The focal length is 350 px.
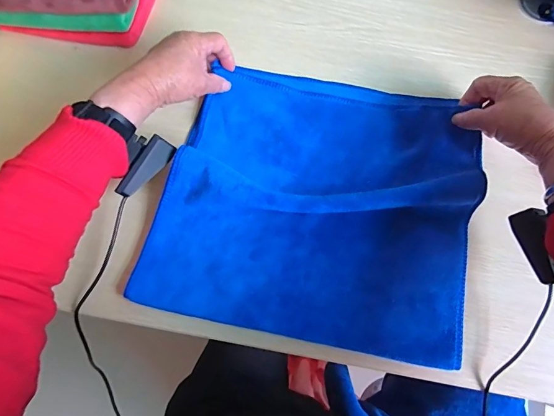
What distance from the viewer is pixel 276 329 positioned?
1.166 feet

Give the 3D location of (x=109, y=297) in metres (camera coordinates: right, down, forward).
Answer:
(-0.170, 0.092, 0.390)

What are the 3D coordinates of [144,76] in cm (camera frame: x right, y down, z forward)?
(-12.2, -12.3, 35.2)

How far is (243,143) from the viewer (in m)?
0.419

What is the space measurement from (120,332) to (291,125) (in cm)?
34.1

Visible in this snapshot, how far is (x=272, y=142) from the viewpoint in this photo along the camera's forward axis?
41.8cm

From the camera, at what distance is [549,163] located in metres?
0.277

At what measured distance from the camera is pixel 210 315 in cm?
36.5

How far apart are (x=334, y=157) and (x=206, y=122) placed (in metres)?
0.156

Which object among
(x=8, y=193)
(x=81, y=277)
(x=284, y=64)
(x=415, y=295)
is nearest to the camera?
(x=8, y=193)

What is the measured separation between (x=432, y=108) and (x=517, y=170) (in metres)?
0.127

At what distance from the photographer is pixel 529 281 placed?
340 mm

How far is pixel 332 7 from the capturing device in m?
0.480

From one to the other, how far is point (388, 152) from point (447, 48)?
0.181 metres

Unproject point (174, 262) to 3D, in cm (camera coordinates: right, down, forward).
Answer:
(-10.5, 5.7, 38.5)

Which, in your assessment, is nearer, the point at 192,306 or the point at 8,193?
the point at 8,193

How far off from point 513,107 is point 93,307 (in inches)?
17.81

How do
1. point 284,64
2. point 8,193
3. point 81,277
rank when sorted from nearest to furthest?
point 8,193, point 81,277, point 284,64

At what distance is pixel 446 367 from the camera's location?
319 millimetres

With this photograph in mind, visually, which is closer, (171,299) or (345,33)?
(171,299)

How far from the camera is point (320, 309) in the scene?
1.161ft

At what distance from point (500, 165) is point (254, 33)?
1.167ft

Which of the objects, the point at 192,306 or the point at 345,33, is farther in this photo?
the point at 345,33
